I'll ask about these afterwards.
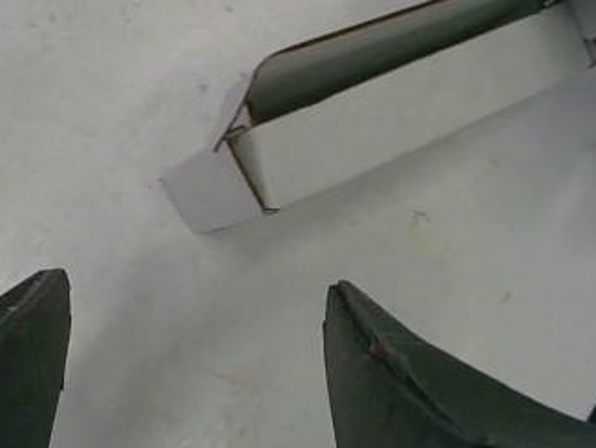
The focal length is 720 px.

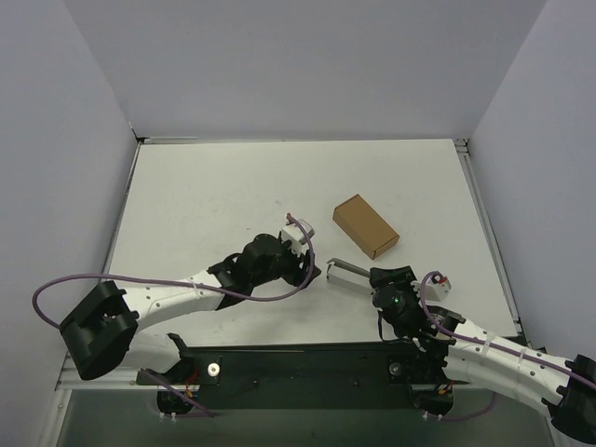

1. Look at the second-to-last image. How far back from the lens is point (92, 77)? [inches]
10.6 inches
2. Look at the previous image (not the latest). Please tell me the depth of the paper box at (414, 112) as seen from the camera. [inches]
8.6 inches
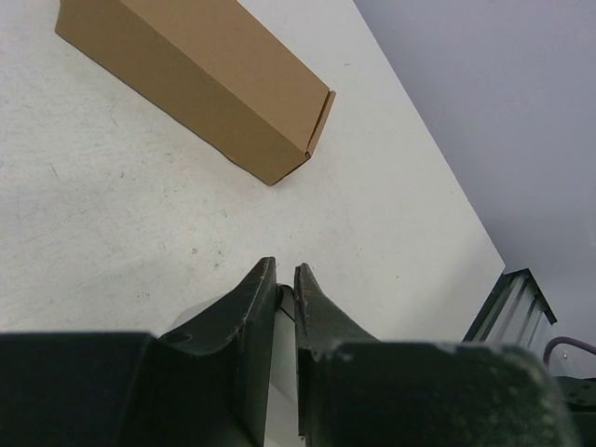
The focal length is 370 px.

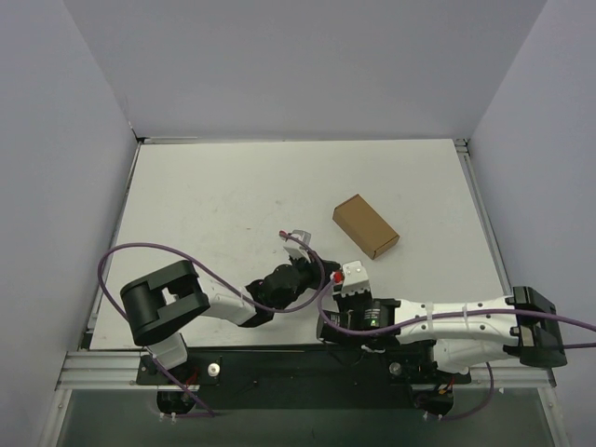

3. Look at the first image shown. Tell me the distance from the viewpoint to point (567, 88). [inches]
13.4 inches
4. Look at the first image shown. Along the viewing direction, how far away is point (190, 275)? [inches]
10.4 inches
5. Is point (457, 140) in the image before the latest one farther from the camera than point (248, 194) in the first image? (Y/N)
Y
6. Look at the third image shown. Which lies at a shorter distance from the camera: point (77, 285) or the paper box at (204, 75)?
point (77, 285)
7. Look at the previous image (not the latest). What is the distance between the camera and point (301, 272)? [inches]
5.0 inches
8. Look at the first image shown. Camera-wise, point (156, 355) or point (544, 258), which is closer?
point (156, 355)
